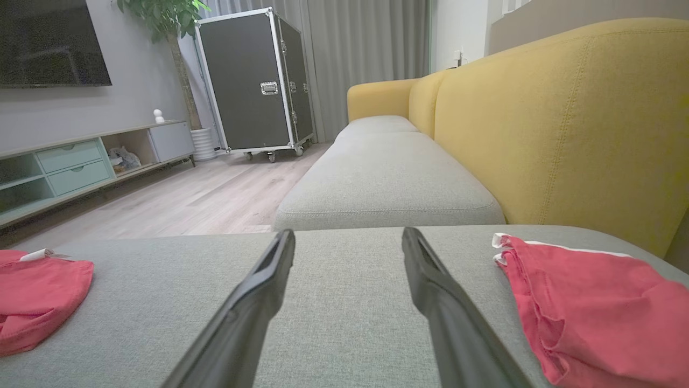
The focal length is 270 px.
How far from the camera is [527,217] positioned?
1.844 ft

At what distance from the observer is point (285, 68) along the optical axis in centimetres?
243.2

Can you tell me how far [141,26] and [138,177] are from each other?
60.41 inches

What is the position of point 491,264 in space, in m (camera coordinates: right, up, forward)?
(0.179, -0.060, 0.321)

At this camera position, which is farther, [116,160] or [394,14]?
[394,14]

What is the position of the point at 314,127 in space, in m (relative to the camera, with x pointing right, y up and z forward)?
(-0.402, 1.170, 3.507)

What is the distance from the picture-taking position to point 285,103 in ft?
8.08

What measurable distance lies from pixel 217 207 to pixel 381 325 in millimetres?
1670

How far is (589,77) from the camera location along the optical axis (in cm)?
42.6

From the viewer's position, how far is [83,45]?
196.4cm

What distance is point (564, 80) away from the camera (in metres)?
0.46

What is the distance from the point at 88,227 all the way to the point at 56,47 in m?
1.41

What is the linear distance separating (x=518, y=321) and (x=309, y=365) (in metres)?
0.19

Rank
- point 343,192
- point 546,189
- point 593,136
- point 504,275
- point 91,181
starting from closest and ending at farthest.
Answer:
point 504,275
point 593,136
point 546,189
point 343,192
point 91,181

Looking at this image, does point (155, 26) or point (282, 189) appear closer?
point (282, 189)

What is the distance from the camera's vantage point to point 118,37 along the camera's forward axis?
233.4 cm

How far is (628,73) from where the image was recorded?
0.40 metres

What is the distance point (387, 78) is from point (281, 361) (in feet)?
11.82

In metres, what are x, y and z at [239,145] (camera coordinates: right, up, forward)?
(-1.063, 0.708, 2.672)

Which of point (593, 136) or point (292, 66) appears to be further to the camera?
point (292, 66)

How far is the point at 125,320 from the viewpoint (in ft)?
0.91

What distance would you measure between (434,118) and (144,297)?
156.1cm

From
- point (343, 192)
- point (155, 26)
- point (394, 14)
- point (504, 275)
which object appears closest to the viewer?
point (504, 275)
